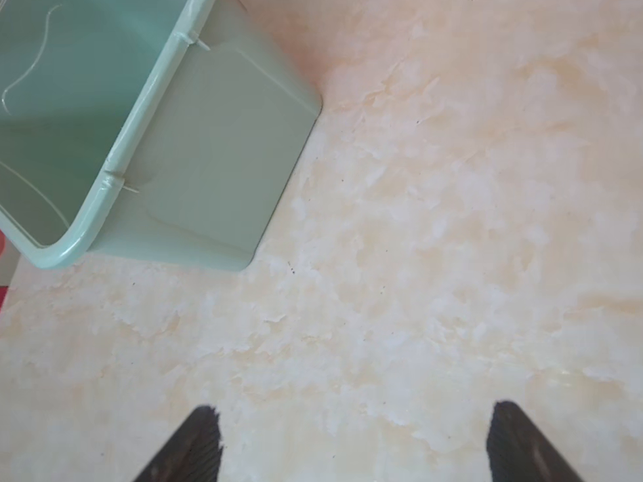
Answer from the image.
- remaining fingertip advance to the bin at 207,157: 271 millimeters
- fingertip-to-bin at 207,157 lateral offset: left by 117 millimeters
